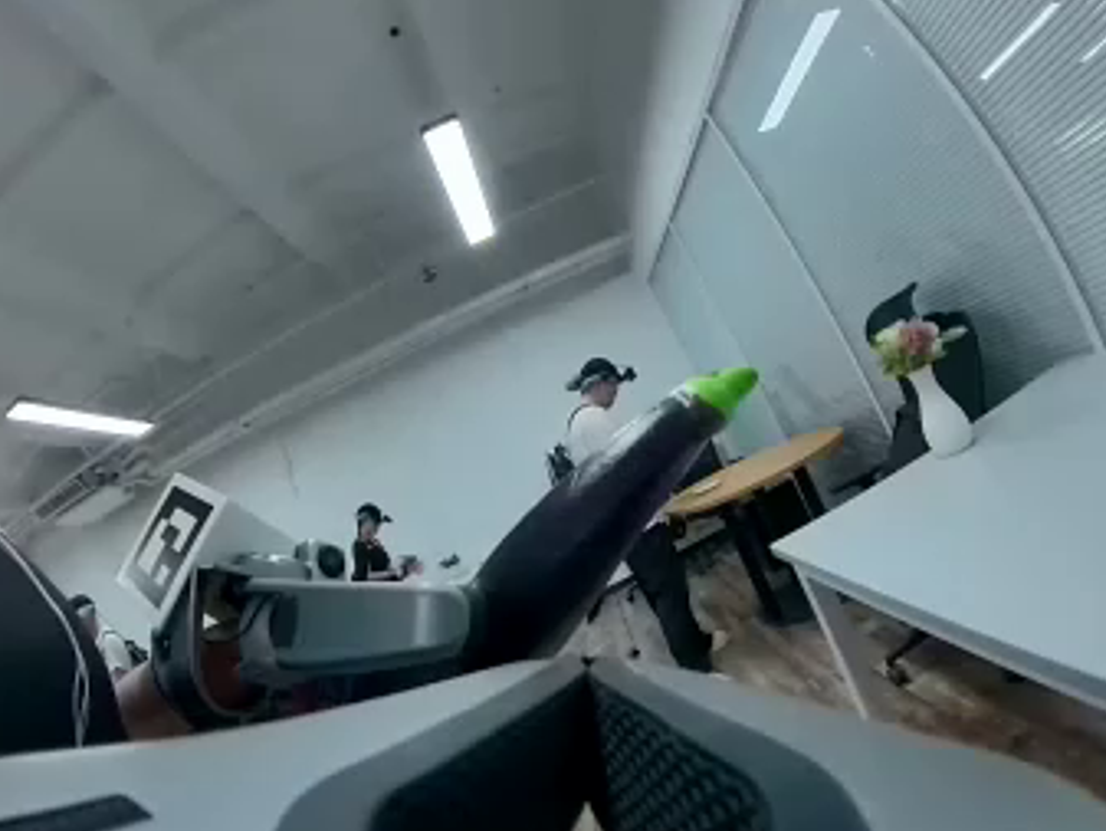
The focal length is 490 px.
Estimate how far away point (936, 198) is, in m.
1.34
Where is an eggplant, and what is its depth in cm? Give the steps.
Position in the image: (553, 566)
Edges: (561, 481), (635, 536)
Size in the image = √((635 − 561)² + (536 − 481)²) = 92 px
Real size ≈ 3.4 cm
Depth = focal length × real size / size in the image = 490 × 3.4 / 92 = 18.1 cm
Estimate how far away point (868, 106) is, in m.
1.40
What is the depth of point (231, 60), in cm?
207.2
